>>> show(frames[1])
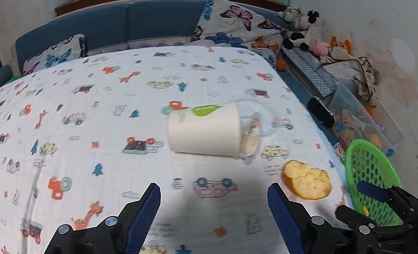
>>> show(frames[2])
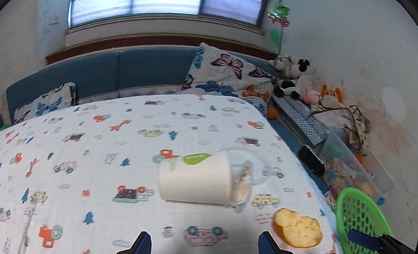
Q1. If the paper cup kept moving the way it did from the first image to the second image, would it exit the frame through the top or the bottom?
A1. The bottom.

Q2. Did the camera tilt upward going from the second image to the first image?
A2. No.

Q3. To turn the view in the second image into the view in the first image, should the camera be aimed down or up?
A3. Down.

